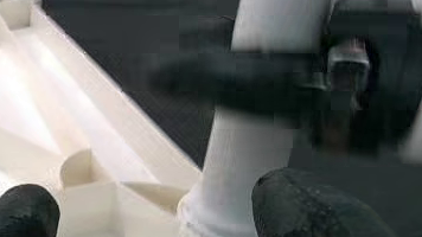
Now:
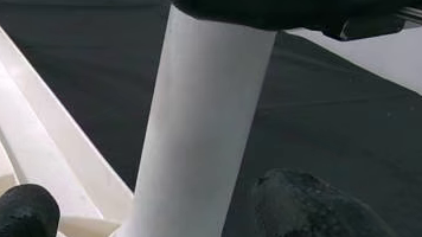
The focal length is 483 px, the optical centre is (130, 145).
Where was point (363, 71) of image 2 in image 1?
hidden
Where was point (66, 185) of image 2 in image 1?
[130, 162]
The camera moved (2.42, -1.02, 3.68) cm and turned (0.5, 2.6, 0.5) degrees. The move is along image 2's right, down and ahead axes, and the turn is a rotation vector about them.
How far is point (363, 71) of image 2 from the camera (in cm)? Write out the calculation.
In image 1: hidden, so can't triangulate
Depth by eye ≈ 65.8 cm
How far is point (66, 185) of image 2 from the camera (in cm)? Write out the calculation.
In image 1: (130, 162)
Lens distortion: small
Corrected for the turn = (130, 162) rotated by (-0.5, -2.6, -0.5) degrees = (108, 166)
Shift in x = 108 - 66 = 42 px
Pixels from centre = 108 - 130 = -22 px
Depth = (focal length × move right - pixels from centre × move ahead) / shift = (483 × 2.42 - (-22) × 3.68) / 42 = (1168.86 - (-80.96)) / 42 = 1249.82 / 42 = 29.8 cm
